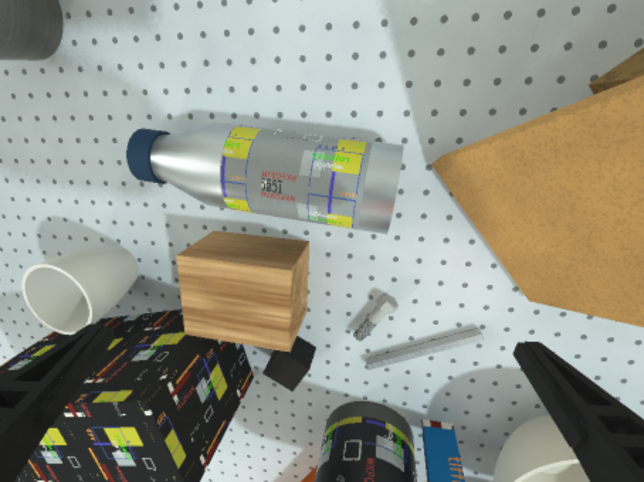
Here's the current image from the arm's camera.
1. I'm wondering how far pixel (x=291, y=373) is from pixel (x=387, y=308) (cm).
8.0 cm
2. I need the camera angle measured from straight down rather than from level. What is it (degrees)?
22°
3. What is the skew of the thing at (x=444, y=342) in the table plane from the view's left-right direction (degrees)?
27°
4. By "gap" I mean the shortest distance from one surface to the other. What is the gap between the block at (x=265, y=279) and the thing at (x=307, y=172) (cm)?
2.2 cm
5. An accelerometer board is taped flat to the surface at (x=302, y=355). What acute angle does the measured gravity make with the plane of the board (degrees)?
1°
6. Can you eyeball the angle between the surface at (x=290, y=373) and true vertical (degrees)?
90°
